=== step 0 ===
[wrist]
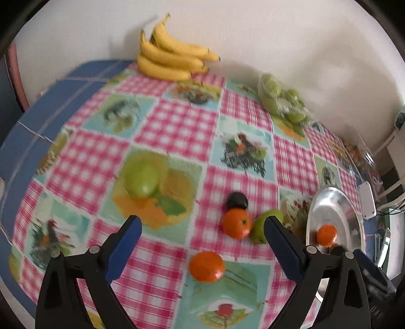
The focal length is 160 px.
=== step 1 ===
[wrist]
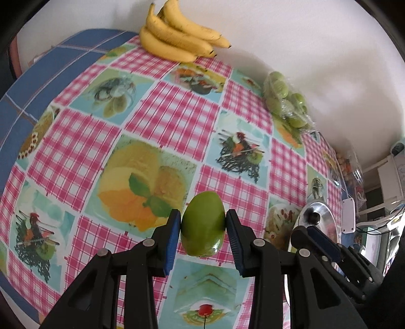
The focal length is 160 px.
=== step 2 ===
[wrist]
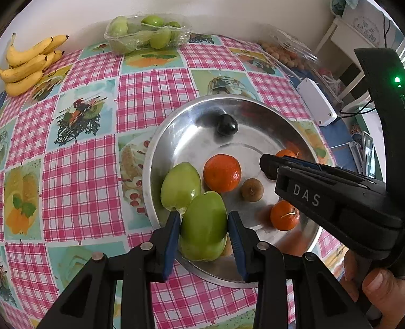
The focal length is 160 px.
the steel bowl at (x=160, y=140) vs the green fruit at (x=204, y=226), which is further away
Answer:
I'd go with the steel bowl.
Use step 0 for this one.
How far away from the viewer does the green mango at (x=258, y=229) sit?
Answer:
I'd estimate 0.168 meters.
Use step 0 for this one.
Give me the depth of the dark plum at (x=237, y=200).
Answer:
I'd estimate 0.186 meters.
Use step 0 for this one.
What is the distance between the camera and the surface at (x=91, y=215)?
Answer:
That's 0.155 meters.
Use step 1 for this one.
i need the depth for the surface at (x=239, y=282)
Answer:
Somewhere near 0.174 meters.
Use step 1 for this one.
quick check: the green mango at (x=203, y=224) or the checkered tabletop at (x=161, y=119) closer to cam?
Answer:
That's the green mango.
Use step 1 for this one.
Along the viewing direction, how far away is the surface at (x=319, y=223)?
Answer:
Roughly 0.269 meters.
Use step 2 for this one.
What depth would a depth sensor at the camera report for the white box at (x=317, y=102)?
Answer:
That's 0.277 meters.
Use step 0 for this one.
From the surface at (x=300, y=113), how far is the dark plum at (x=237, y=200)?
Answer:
I get 0.304 meters.
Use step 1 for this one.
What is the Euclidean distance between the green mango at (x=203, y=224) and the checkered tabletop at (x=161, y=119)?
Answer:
Estimated: 0.170 meters.
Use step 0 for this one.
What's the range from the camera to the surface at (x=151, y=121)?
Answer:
Close to 0.248 meters.
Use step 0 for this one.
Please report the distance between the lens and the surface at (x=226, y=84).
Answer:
I'd say 0.371 meters.
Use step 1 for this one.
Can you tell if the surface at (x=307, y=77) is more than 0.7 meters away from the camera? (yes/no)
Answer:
no
